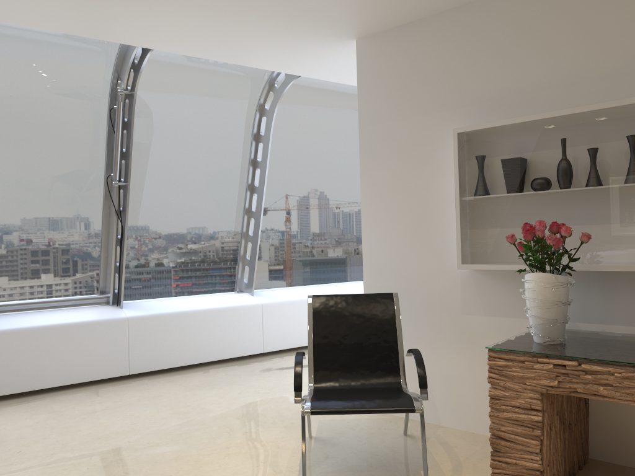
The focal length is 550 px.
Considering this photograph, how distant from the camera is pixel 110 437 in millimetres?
3849

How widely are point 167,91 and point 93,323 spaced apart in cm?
242

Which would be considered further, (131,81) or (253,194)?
(253,194)

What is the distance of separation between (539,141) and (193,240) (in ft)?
13.5

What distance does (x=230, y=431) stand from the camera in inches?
154

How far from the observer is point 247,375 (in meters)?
5.54

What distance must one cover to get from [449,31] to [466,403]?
2560 mm

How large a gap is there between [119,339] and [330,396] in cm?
307

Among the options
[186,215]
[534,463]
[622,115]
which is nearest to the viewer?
[534,463]

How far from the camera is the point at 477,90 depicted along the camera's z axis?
3662 millimetres

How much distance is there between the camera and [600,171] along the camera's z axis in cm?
302

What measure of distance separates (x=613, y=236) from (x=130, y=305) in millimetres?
4581

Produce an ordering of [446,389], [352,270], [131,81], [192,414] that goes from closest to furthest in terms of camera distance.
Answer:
[446,389], [192,414], [131,81], [352,270]

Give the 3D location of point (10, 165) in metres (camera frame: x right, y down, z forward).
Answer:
(-2.81, -0.66, 5.03)

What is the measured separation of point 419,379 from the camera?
122 inches

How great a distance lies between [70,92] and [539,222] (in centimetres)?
432

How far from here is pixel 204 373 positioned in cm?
568

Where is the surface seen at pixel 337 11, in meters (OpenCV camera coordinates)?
(0.14, -1.56, 3.78)

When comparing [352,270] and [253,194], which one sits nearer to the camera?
[253,194]

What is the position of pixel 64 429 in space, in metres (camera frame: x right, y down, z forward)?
(-1.87, 1.41, 4.05)

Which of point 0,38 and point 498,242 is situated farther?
point 0,38

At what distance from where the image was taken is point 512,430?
2.75m

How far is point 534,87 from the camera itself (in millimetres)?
3415
